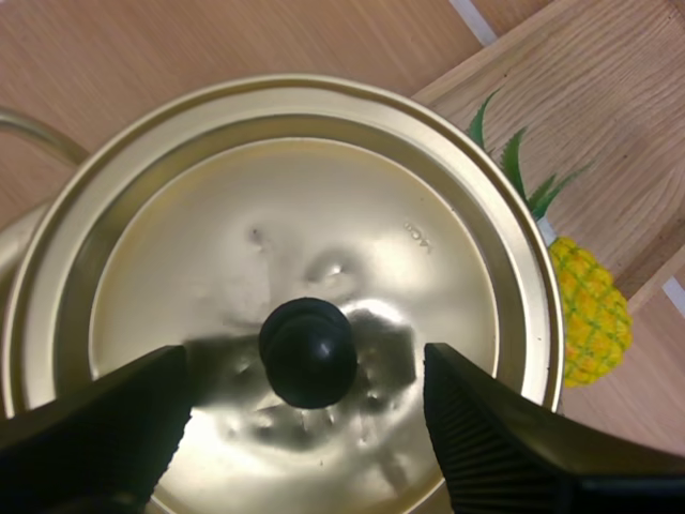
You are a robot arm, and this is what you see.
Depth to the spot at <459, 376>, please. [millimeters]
97
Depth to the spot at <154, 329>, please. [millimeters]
132
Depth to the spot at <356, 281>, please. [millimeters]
141
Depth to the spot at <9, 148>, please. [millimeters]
187
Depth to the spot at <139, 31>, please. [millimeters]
204
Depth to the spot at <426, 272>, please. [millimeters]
144
